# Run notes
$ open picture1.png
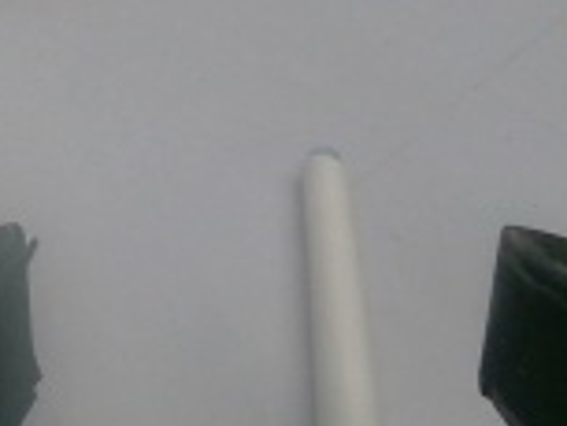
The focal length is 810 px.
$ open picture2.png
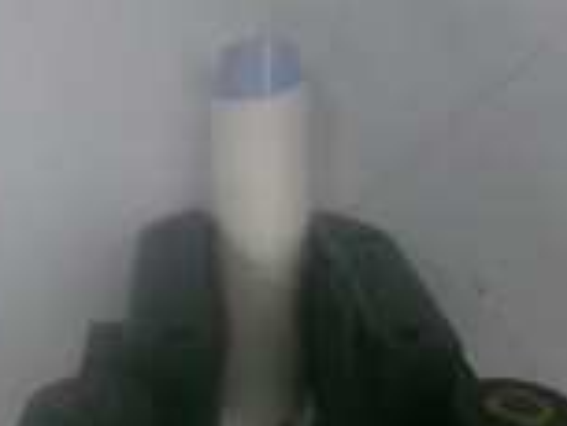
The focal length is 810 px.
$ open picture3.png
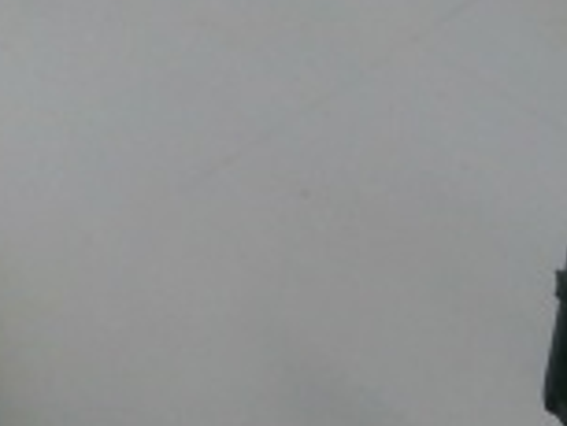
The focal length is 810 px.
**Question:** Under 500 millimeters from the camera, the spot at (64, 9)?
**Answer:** yes

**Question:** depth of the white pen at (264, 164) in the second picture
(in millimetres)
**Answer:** 94

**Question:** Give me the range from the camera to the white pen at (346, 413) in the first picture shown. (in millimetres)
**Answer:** 159

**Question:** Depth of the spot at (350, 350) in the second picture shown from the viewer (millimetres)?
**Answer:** 77

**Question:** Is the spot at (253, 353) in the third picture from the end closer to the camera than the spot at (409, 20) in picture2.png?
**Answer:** no

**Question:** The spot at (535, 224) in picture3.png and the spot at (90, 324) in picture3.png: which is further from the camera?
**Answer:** spot at (535, 224) in picture3.png

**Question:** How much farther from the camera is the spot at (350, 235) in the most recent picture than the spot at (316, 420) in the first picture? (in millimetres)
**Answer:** 35

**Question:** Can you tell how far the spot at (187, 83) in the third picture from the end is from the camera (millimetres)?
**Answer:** 254

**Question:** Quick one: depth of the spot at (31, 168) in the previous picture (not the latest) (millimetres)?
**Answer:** 107

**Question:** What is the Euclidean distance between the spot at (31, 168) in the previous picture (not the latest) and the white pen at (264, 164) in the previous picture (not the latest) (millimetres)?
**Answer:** 35

